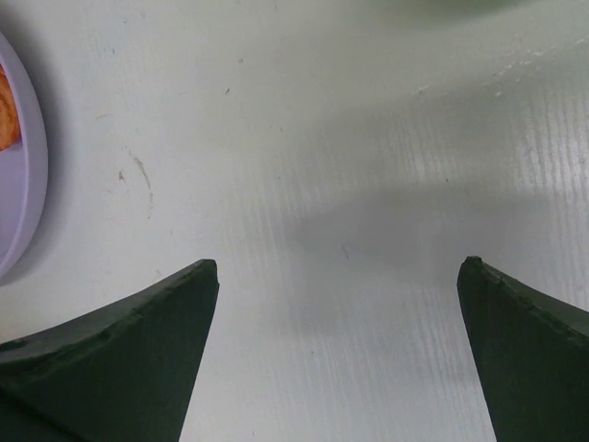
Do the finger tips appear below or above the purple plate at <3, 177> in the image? below
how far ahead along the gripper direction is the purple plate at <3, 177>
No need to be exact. 11cm
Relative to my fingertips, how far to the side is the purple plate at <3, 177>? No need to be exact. 22cm left
